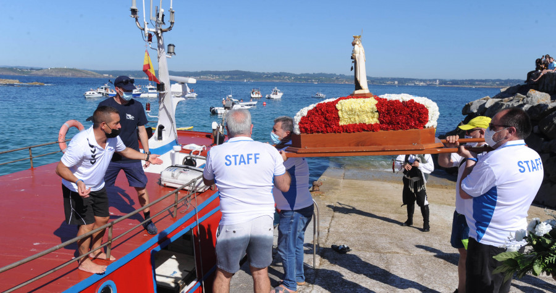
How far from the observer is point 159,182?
7.34 m

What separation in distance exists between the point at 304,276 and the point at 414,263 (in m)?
1.87

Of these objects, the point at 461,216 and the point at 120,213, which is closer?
the point at 461,216

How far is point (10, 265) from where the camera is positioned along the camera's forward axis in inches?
109

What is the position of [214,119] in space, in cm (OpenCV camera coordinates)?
(-909, -387, 5103)

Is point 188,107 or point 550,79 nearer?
point 550,79

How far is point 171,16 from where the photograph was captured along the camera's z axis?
30.8 feet

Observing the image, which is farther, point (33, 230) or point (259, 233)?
point (33, 230)

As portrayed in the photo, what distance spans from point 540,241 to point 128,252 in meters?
4.31

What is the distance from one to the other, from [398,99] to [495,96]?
86.3ft

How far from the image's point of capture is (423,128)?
3.83 m

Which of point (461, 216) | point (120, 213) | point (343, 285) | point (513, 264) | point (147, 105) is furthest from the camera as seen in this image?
point (147, 105)

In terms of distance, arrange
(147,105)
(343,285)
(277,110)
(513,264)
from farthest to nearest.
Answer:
1. (277,110)
2. (147,105)
3. (343,285)
4. (513,264)

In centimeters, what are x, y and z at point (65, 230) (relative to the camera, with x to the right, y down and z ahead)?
(-306, 121, 516)

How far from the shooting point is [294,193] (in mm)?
4348

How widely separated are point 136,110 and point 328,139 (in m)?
3.09

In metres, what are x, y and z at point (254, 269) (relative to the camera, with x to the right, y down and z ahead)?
(-0.24, 1.23, 3.58)

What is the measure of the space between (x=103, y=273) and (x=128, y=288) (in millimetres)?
543

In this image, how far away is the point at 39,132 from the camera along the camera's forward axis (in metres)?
31.0

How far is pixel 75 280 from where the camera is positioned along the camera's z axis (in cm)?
386

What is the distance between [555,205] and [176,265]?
1279cm

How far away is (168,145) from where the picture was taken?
9539mm

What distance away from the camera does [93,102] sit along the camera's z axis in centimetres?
6881
